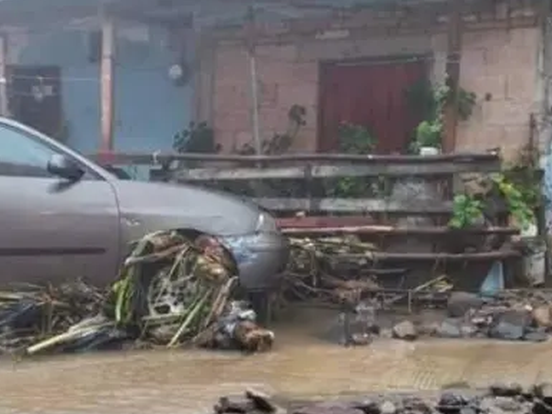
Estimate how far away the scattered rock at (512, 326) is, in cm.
775.4
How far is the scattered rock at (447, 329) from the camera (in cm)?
778.1
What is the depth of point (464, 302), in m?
8.398
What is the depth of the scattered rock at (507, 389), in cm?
501.8
